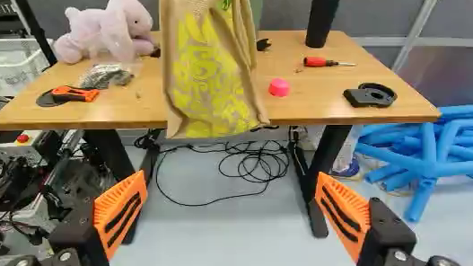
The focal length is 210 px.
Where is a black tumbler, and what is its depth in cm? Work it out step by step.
Position in the image: (326, 1)
Edge pixels: (310, 16), (331, 21)
Size in the image = √((331 − 310)² + (21 − 16)²) = 22 px
True size ≈ 7.6 cm
Depth = focal length × true size / size in the image = 210 × 7.6 / 22 = 72.5 cm
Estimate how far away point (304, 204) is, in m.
1.107
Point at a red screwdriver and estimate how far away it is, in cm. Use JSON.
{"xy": [310, 61], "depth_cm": 66.8}
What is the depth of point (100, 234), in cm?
11.9
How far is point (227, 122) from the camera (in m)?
0.408
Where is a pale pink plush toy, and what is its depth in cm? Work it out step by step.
Position in the image: (117, 30)
Edge pixels: (70, 28), (150, 27)
Size in the image = √((150 − 70)² + (28 − 27)²) = 80 px
True size ≈ 24.3 cm
Depth = focal length × true size / size in the image = 210 × 24.3 / 80 = 63.8 cm
